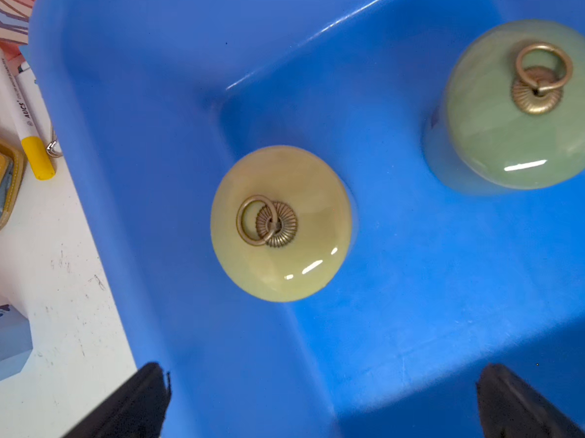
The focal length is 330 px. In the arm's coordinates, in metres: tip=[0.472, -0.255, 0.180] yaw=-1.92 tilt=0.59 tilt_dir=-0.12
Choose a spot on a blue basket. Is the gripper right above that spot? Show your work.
Blue basket: at (232, 30)
Going straight down, the gripper lands at: (352, 288)
Gap right in the image ≈ -0.078 m
Gap up in the image ≈ 0.171 m
Image right, in the arm's axes = (cos(yaw), sin(yaw)) = (cos(-1.92), sin(-1.92)) = (-0.342, -0.940)
Image up, in the arm's axes = (-sin(yaw), cos(yaw)) = (0.940, -0.342)
Move = gap right · image right + gap up · image up = -0.078 · (-0.342, -0.940) + 0.171 · (0.940, -0.342) = (0.187, 0.015) m
Target = tip + move = (0.472, -0.255) + (0.187, 0.015) = (0.659, -0.240) m
Length of the move = √(0.187² + 0.015²) = 0.188 m
Lined up (within 0.02 m)? 0.188 ≥ 0.02, so no
